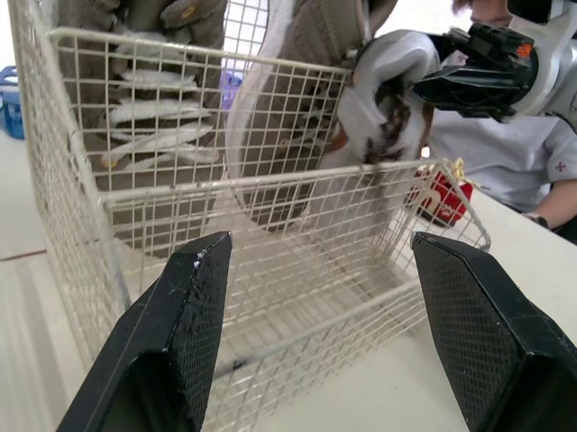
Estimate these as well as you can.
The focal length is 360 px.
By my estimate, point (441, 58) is 26.9 cm from the camera.
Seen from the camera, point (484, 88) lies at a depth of 22.9 cm.
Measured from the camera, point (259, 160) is 29.4 cm away.
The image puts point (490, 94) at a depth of 23.4 cm.
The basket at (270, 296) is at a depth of 30.8 cm.
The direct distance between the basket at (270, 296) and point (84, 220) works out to 19.1 cm.
